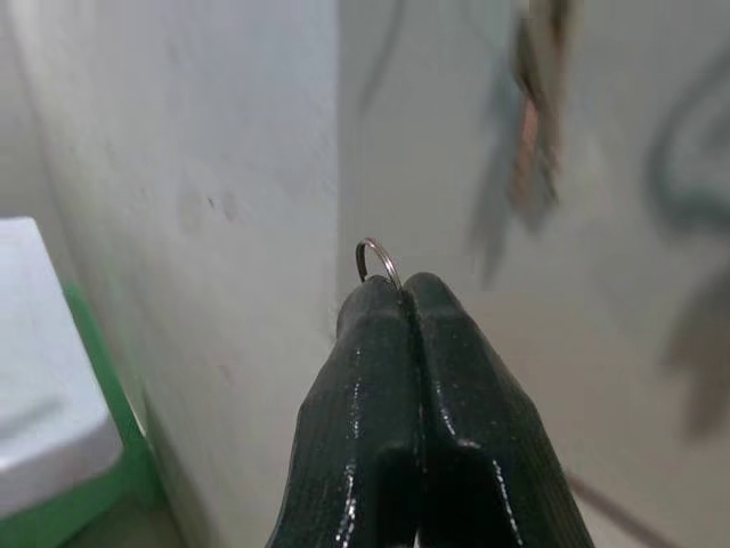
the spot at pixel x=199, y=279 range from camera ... 0.48 m
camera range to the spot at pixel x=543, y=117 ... 0.13 m
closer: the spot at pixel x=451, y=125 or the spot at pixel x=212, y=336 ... The spot at pixel x=451, y=125
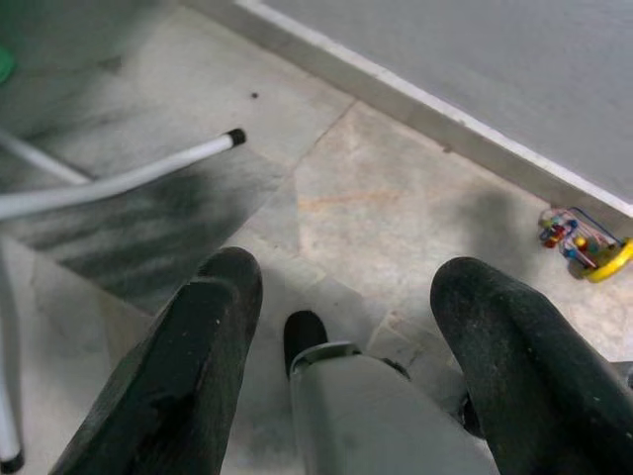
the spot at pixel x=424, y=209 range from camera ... 0.67 m
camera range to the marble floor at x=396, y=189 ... 0.67 m
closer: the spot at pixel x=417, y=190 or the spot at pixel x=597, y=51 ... The spot at pixel x=597, y=51
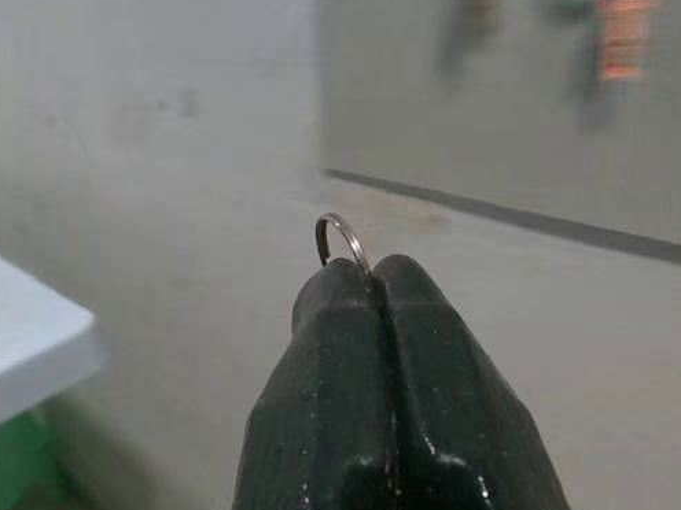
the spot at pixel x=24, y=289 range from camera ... 0.52 m
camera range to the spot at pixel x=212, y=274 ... 0.53 m
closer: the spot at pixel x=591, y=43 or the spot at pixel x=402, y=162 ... The spot at pixel x=591, y=43
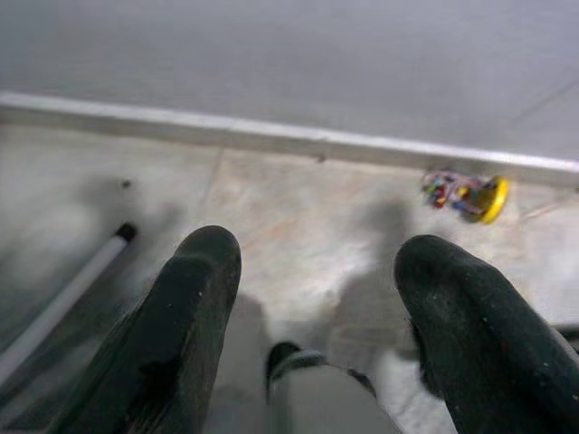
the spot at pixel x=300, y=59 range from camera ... 0.38 m
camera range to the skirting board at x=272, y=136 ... 0.59 m
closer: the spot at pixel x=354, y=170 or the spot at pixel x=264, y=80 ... The spot at pixel x=264, y=80
